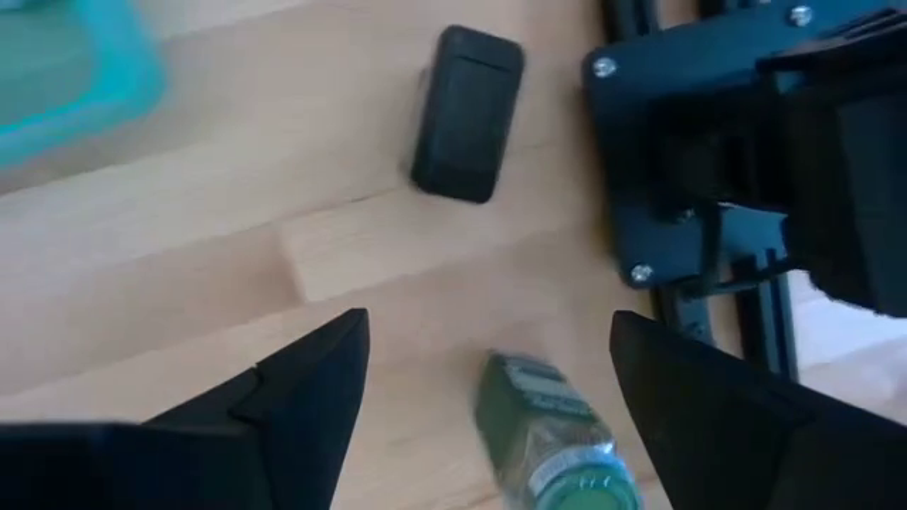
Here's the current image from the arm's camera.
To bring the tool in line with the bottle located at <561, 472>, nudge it right.
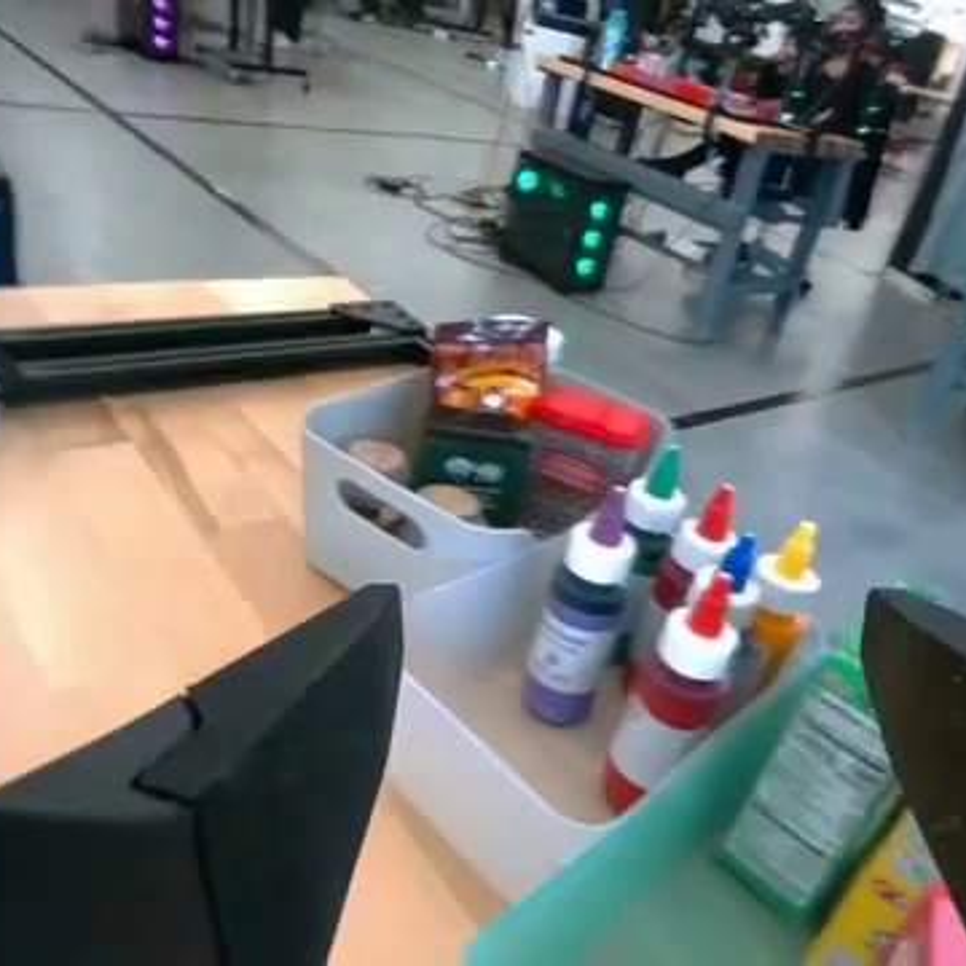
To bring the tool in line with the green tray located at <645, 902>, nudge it right.
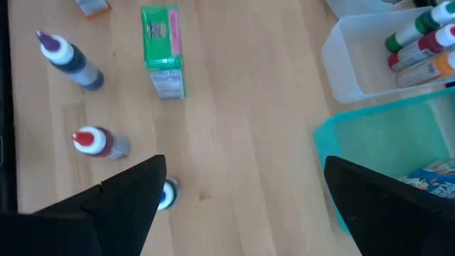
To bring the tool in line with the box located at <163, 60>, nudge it left.
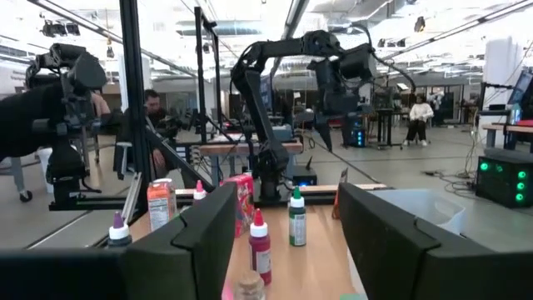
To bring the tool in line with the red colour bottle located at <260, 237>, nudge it left.
